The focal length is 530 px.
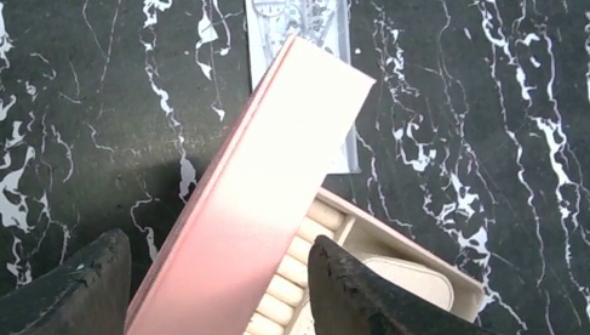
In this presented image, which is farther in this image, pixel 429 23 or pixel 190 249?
pixel 429 23

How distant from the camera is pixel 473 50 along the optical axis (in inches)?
18.25

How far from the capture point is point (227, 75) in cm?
39.2

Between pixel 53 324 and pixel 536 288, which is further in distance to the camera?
pixel 536 288

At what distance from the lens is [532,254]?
1.550 feet

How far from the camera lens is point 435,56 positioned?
0.452 m

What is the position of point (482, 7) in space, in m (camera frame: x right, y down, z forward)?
(0.157, -0.135, 0.469)

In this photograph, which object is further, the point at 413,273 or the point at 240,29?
the point at 240,29

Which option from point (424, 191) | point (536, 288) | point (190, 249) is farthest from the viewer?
point (536, 288)

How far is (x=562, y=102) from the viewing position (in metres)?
0.491

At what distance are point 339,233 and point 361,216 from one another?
0.017 meters

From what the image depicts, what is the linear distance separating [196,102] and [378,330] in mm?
321

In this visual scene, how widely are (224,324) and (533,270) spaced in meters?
0.405

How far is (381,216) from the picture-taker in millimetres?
428

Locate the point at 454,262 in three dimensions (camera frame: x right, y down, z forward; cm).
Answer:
(12.9, 7.8, 44.7)

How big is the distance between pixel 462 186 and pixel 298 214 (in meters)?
0.338

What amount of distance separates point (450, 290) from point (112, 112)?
257mm

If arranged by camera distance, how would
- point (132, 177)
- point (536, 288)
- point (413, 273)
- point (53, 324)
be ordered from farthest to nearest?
point (536, 288)
point (132, 177)
point (413, 273)
point (53, 324)

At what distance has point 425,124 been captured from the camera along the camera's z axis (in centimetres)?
44.5

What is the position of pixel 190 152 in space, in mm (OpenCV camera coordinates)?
(-77, -11, 380)

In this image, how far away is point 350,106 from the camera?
149 millimetres

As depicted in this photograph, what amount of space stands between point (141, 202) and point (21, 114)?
103 millimetres

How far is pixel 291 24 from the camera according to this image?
1.336 ft
